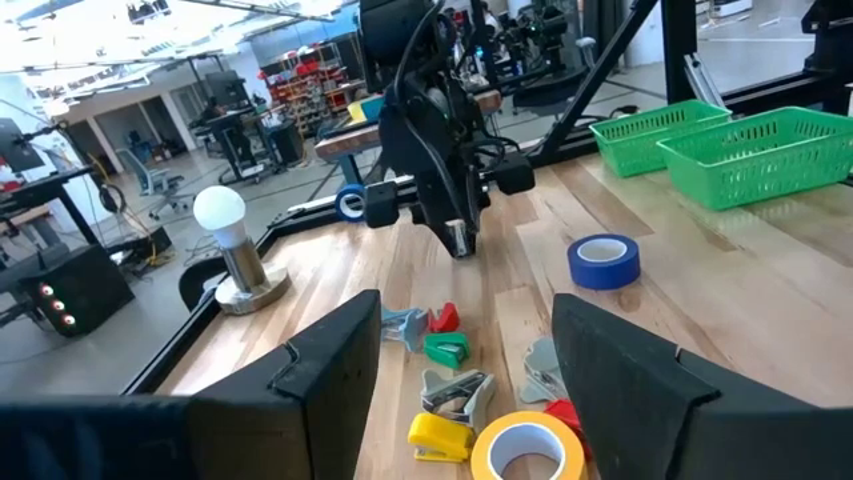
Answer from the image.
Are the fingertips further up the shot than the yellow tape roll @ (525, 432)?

yes

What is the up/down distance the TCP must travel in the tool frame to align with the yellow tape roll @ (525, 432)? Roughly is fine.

140mm down

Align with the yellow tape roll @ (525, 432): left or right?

right

